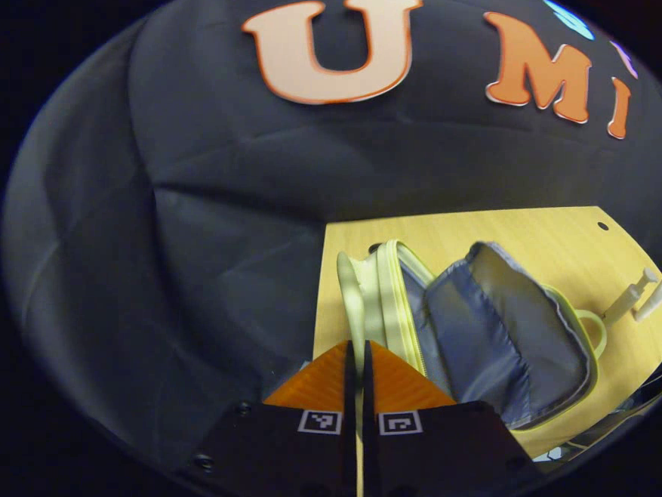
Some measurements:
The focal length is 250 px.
Prompt: Which is at a greater distance from the camera, the spot at column 263, row 189 or the spot at column 268, row 255?
Response: the spot at column 268, row 255

Prompt: What's the depth to the spot at column 349, row 372? No need to be exact.
Response: 103 millimetres

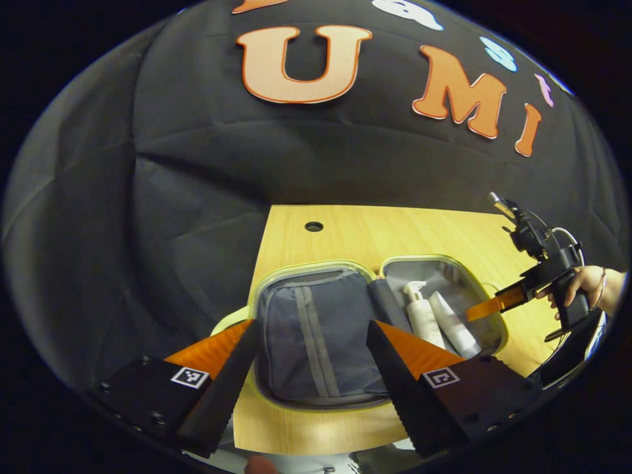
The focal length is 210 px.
Prompt: Which is at a greater distance from the camera, the spot at column 326, row 187 or the spot at column 162, row 142?
Response: the spot at column 326, row 187

Prompt: What's the depth to the spot at column 289, row 202? No need to be exact.
Response: 730 millimetres

